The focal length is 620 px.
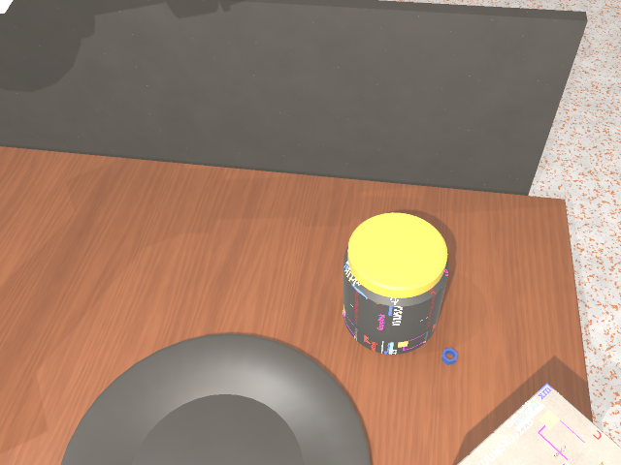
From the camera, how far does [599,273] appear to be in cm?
167.1

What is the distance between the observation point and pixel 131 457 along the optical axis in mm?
516

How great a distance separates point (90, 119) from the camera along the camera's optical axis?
96.8cm

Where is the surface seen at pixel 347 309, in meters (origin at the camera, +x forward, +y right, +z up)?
(0.560, 0.034, -0.069)

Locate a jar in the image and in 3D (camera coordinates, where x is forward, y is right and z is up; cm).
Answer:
[394,282], at (49.7, 6.7, -4.0)

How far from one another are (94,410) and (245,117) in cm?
50.6

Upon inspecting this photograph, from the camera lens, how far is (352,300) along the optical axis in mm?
536

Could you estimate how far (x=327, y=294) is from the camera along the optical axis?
618 mm

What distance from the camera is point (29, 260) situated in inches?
25.99

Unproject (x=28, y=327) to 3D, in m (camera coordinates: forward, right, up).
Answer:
(0.606, -0.275, -0.093)

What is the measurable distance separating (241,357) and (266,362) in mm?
24

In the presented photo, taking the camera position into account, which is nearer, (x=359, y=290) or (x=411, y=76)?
(x=359, y=290)

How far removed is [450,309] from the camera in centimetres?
60.3

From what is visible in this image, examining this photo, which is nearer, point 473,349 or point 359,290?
point 359,290

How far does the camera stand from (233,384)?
1.815ft

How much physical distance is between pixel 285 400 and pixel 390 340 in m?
0.105

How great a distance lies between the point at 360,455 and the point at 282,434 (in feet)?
0.227

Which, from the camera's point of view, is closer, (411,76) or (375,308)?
(375,308)
